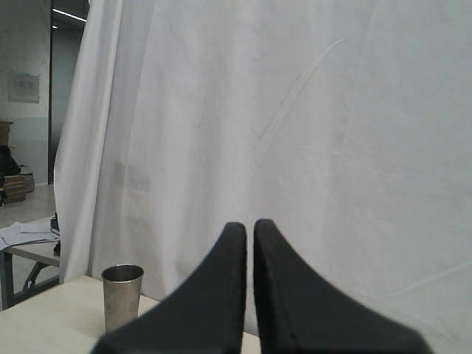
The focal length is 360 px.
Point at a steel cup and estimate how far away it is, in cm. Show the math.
Pixel: (122, 296)
Endpoints: (104, 299), (139, 297)
Apparent size = √((139 − 104)² + (299 − 297)²) = 35 px
Actual size ≈ 7.3 cm
Depth = focal length × actual size / apparent size = 360 × 7.3 / 35 = 75.1 cm
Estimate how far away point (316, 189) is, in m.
0.768
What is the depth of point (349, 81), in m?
0.723
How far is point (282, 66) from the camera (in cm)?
78.0
